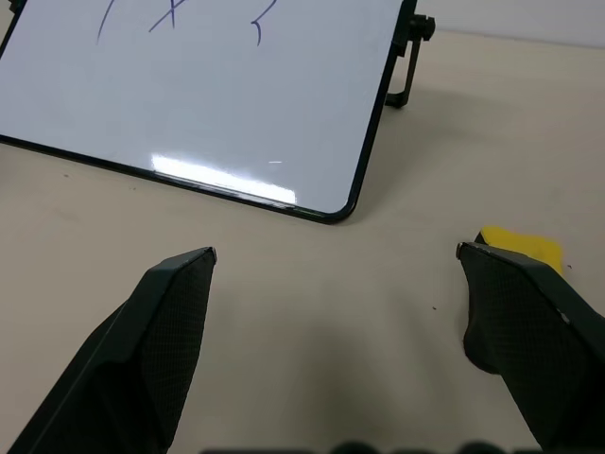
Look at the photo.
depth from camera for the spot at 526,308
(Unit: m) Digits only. 0.075
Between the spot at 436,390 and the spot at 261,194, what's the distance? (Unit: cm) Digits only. 13.1
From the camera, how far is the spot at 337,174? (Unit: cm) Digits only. 20.8
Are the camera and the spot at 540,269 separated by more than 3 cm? yes
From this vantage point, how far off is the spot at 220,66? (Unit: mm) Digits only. 239
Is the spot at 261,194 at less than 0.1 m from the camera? no
